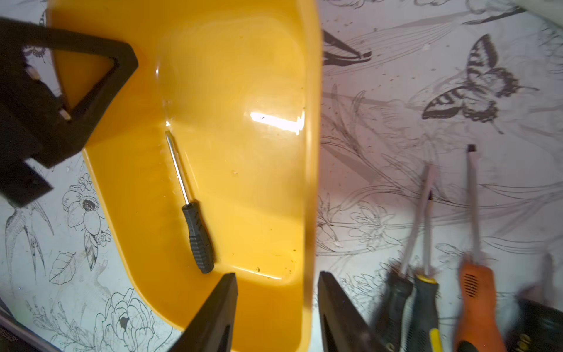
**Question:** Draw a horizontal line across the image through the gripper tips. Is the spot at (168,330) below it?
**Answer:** Yes.

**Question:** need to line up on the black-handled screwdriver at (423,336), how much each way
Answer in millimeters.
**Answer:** 122 millimeters right and 101 millimeters down should do it.

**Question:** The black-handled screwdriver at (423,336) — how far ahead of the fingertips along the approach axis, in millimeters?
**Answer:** The black-handled screwdriver at (423,336): 30 millimeters.

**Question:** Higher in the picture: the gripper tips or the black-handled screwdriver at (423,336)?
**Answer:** The gripper tips are higher in the picture.

